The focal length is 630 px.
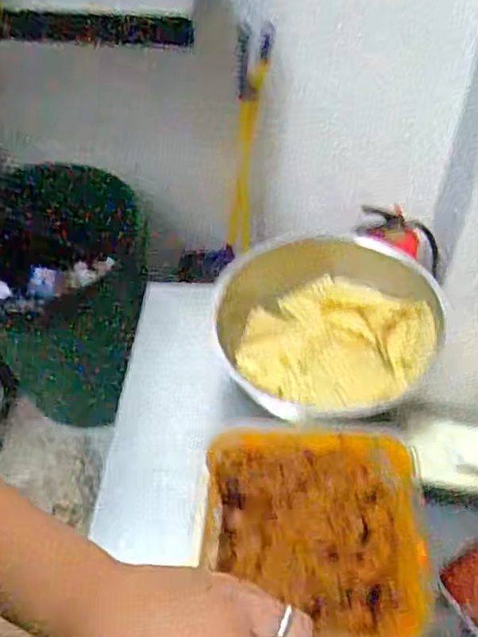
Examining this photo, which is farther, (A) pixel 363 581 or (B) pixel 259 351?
(B) pixel 259 351

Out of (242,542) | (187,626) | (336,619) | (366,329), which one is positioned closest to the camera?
(187,626)

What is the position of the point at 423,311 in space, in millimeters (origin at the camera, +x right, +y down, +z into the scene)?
(213, -8, 714)

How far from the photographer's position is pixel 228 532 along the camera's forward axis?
0.512 m

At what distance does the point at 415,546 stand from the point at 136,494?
34.0cm

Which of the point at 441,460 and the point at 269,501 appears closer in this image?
the point at 269,501

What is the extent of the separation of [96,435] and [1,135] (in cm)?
68.2

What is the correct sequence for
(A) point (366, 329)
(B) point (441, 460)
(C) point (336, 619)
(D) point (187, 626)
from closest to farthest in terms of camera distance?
1. (D) point (187, 626)
2. (C) point (336, 619)
3. (B) point (441, 460)
4. (A) point (366, 329)

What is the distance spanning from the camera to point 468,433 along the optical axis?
2.193ft

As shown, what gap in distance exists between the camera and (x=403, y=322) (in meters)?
0.724

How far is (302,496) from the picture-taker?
1.633 feet

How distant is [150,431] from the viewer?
72.2cm

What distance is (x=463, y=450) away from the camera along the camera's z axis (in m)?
0.667

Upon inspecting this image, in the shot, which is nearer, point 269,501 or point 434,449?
point 269,501

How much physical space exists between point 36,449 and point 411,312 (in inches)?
18.16

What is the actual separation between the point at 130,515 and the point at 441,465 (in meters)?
0.351

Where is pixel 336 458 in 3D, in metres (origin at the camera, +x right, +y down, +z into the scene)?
(0.081, 0.116, 0.506)

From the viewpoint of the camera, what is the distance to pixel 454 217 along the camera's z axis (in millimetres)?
1431

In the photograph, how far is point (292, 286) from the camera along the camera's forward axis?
0.753 meters

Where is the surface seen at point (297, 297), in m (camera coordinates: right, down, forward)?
(0.070, -0.025, 0.751)

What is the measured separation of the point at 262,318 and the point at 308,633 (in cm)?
44.6

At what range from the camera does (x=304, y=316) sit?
0.752 m

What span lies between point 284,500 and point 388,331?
293 mm
